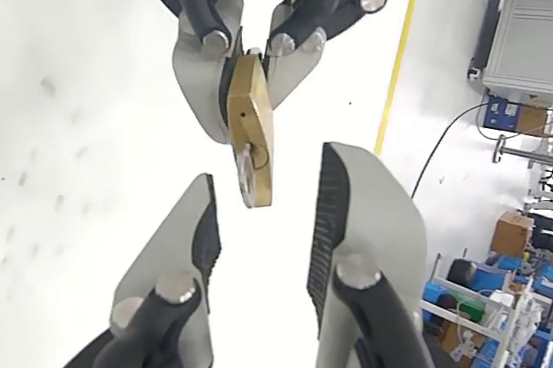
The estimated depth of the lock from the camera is 14 centimeters.
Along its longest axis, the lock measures 5 centimeters.
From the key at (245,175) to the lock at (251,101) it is 3 centimeters.
